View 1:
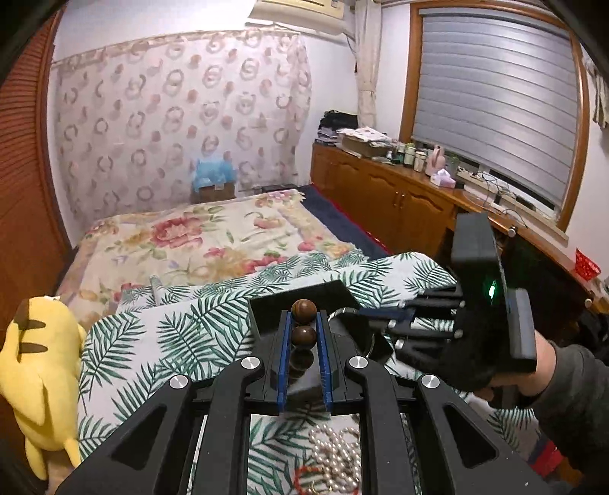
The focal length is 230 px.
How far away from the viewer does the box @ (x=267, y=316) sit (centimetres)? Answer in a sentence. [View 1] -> The box @ (x=267, y=316) sits 28.7 cm from the camera.
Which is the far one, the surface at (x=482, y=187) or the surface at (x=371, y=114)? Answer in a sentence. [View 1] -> In terms of distance to the camera, between the surface at (x=482, y=187) and the surface at (x=371, y=114) the larger belongs to the surface at (x=371, y=114).
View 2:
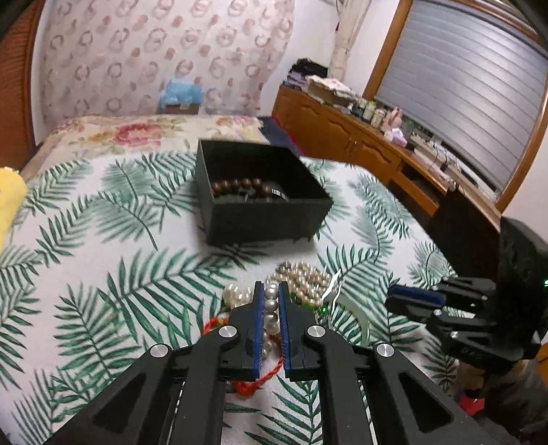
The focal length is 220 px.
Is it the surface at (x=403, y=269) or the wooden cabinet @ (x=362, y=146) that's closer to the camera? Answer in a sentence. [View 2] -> Of the surface at (x=403, y=269) and the wooden cabinet @ (x=362, y=146), nearest the camera position is the surface at (x=403, y=269).
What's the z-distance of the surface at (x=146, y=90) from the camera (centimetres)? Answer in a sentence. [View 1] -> The camera is separated from the surface at (x=146, y=90) by 113.6 cm.
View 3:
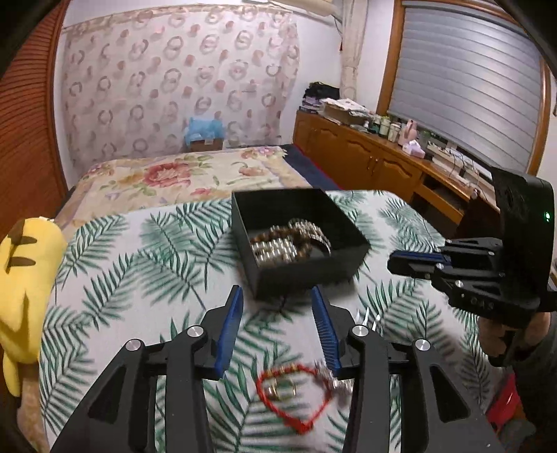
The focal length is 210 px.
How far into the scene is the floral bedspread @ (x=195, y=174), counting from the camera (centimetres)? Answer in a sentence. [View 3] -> The distance between the camera and the floral bedspread @ (x=195, y=174) comes out to 102.3 cm.
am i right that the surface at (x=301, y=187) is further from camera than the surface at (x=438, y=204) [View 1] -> yes
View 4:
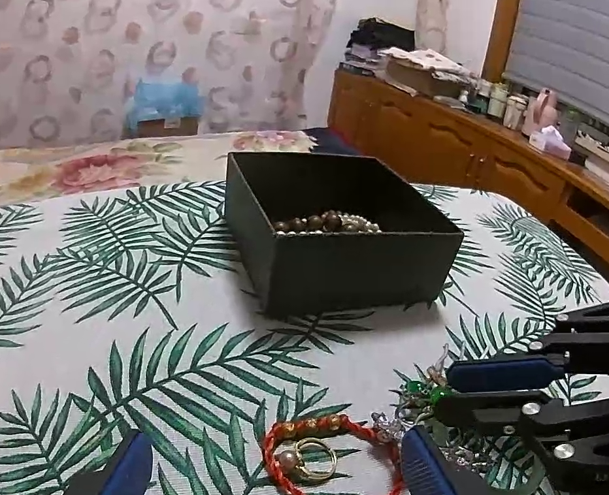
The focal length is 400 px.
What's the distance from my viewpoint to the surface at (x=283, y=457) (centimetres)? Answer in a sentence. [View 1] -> The estimated depth of the surface at (x=283, y=457) from the camera is 17.1 cm.
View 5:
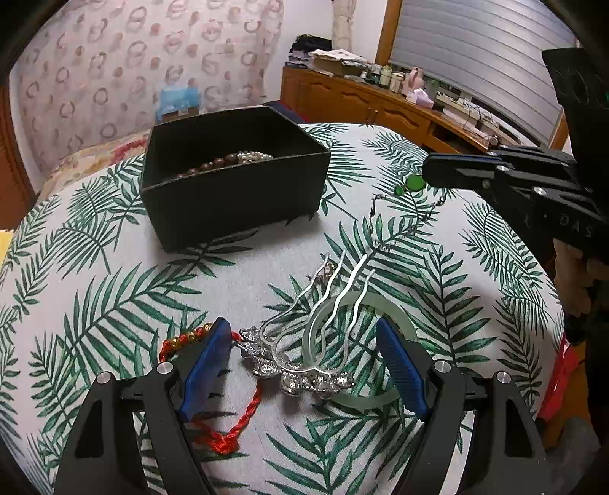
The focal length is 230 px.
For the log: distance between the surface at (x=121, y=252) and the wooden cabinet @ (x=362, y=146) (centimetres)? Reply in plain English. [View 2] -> Straight-line distance, the surface at (x=121, y=252) to the wooden cabinet @ (x=362, y=146): 153.6 cm.
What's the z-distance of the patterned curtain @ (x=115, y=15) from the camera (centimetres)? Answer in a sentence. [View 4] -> Relative to the camera, the patterned curtain @ (x=115, y=15) sits at a depth of 159.1 cm.
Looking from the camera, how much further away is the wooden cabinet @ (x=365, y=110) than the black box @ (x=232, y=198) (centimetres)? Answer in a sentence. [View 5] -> From the camera, the wooden cabinet @ (x=365, y=110) is more distant than the black box @ (x=232, y=198) by 112.1 cm.
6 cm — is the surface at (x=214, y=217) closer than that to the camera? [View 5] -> no
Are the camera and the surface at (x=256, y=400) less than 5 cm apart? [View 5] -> no
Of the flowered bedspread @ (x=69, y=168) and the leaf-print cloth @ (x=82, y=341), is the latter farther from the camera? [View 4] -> no
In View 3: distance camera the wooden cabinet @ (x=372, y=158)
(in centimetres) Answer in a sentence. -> Along the camera's viewing axis, the wooden cabinet @ (x=372, y=158) is 139.4 cm out.
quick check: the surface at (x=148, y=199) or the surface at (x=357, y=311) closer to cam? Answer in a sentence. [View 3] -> Between the surface at (x=148, y=199) and the surface at (x=357, y=311), the one more in the foreground is the surface at (x=357, y=311).
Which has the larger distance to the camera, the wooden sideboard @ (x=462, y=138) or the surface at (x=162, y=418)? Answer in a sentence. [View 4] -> In terms of distance to the camera, between the wooden sideboard @ (x=462, y=138) and the surface at (x=162, y=418) the larger belongs to the wooden sideboard @ (x=462, y=138).
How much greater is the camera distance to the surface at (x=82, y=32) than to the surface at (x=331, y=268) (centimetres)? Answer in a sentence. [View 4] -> The surface at (x=82, y=32) is farther from the camera than the surface at (x=331, y=268) by 131.9 cm.
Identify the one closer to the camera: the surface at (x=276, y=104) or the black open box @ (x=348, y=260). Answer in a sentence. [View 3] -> In the depth comparison of the surface at (x=276, y=104) and the black open box @ (x=348, y=260), the closer one is the black open box @ (x=348, y=260).
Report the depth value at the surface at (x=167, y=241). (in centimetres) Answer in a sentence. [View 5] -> The estimated depth of the surface at (x=167, y=241) from the camera is 14.1 cm.
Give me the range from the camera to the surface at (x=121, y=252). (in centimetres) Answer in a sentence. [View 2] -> The z-distance from the camera to the surface at (x=121, y=252) is 17.2 cm.
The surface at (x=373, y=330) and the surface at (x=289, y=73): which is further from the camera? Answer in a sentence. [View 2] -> Between the surface at (x=373, y=330) and the surface at (x=289, y=73), the greater distance from the camera belongs to the surface at (x=289, y=73).
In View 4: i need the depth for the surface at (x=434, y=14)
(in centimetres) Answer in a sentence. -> The image puts the surface at (x=434, y=14) at a depth of 190.0 cm.
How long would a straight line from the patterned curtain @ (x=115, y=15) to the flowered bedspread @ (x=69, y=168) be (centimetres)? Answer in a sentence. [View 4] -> The direct distance between the patterned curtain @ (x=115, y=15) and the flowered bedspread @ (x=69, y=168) works out to 106.6 cm.
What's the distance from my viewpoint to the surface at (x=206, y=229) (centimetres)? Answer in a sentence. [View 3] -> The surface at (x=206, y=229) lies at roughly 28.4 cm from the camera.
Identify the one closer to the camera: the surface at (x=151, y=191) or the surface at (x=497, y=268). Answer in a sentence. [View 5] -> Of the two, the surface at (x=151, y=191) and the surface at (x=497, y=268), the one nearest the camera is the surface at (x=151, y=191).
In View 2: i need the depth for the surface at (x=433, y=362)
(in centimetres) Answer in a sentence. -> The distance from the camera to the surface at (x=433, y=362) is 17.2 cm.
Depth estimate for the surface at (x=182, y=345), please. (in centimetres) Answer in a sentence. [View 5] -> The surface at (x=182, y=345) sits 11.0 cm from the camera.
